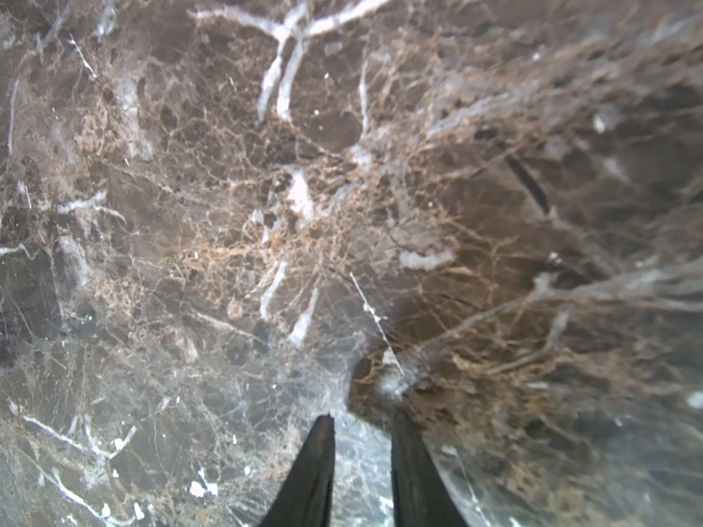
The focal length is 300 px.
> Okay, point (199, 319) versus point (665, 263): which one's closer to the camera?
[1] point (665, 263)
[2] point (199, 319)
1
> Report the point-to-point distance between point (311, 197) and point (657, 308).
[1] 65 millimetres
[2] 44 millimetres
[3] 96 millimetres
3
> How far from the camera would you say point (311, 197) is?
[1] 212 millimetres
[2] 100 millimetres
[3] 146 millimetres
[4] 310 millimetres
2
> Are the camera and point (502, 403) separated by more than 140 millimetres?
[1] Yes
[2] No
2
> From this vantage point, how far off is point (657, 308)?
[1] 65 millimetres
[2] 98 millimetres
1
